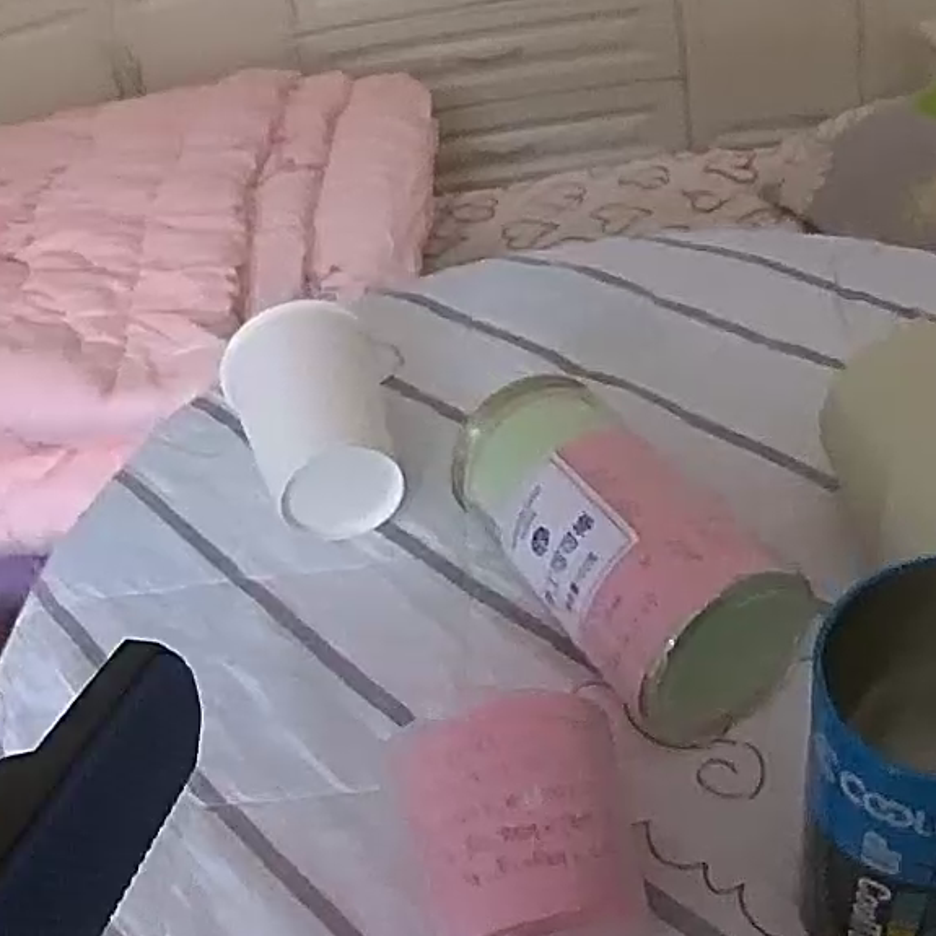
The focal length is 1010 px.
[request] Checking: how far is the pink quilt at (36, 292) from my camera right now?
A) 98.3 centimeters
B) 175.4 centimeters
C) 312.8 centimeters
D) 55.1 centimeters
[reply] A
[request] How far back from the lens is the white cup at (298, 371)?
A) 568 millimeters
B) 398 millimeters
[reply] B
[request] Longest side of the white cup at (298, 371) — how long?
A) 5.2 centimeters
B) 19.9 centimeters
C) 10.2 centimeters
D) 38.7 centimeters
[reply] C
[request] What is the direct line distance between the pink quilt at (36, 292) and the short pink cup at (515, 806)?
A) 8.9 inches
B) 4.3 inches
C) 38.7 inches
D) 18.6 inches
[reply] C
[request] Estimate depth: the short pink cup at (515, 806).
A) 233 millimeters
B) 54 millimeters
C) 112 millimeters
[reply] A
